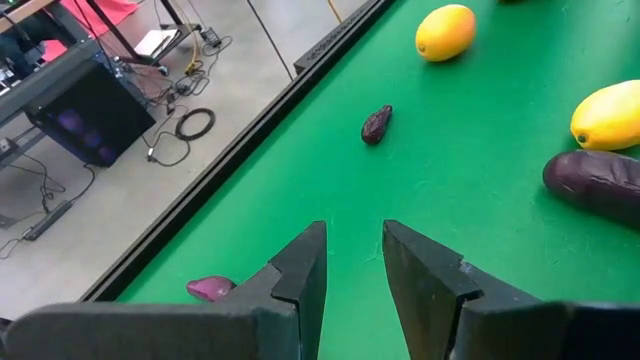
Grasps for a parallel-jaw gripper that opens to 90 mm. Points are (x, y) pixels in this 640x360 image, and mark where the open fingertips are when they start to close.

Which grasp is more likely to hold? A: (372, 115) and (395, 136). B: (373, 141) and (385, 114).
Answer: A

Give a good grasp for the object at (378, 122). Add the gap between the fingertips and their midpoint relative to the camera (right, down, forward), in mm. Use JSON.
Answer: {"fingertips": [[356, 123], [404, 132]], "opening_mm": 59, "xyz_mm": [63, -62, 361]}

